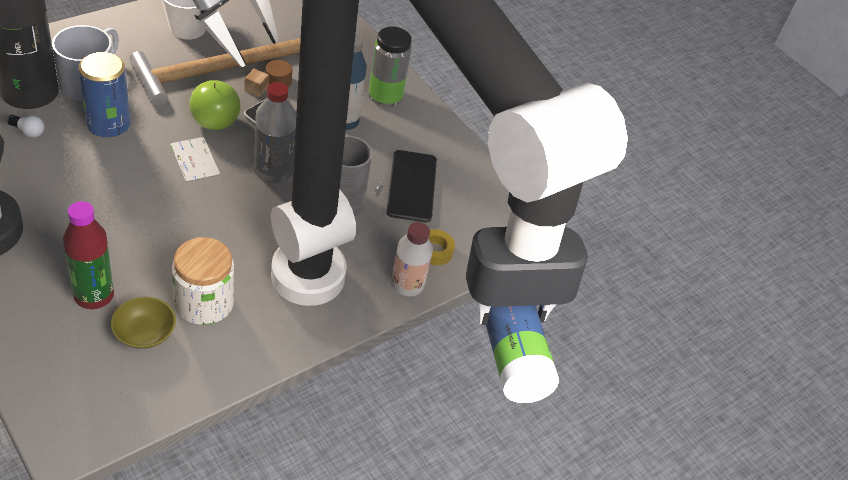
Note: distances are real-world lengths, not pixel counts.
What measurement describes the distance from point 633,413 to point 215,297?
1253 millimetres

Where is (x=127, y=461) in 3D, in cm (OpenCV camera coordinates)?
(-36.3, 27.1, 123.4)

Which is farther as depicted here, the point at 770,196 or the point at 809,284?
the point at 770,196

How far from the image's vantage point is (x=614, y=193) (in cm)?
274.6

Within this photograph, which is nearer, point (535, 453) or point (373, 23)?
point (535, 453)

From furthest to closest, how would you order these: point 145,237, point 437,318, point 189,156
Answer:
point 437,318
point 189,156
point 145,237

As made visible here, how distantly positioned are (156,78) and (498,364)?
928mm

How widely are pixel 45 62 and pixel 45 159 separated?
153 millimetres

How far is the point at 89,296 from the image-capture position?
1335mm

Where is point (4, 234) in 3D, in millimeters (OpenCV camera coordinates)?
(-571, -7, 1374)

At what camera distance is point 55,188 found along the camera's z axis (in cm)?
148.6

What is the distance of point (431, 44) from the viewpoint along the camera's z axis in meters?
3.060

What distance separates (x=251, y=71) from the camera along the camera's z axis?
1.678 metres

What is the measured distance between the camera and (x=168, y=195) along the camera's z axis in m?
1.510

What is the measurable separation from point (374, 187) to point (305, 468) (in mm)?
752

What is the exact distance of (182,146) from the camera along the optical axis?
158.0 centimetres

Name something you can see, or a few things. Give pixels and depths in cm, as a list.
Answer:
- jar (203, 280): 129.4 cm
- cylinder (279, 72): 168.5 cm

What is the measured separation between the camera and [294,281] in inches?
54.86
